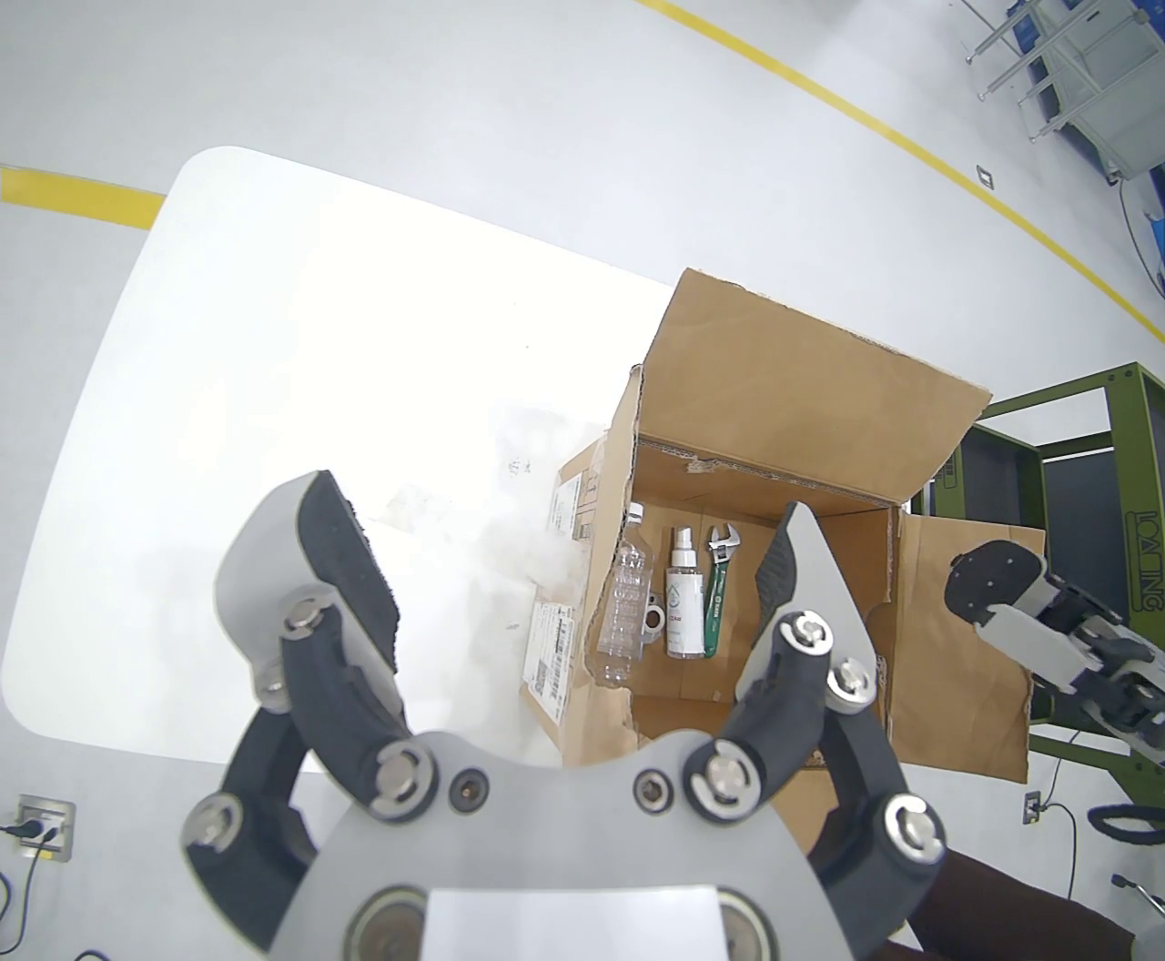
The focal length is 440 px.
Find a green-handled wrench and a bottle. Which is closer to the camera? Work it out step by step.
Green-handled wrench: pixel (722, 549), depth ≈ 51.3 cm
Bottle: pixel (685, 581), depth ≈ 46.5 cm
Comparison: 46.5 < 51.3
Closer: bottle
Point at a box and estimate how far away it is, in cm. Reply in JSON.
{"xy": [750, 409], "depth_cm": 33.1}
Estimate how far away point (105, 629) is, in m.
0.34
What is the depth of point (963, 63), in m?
2.25
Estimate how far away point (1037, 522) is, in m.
0.99
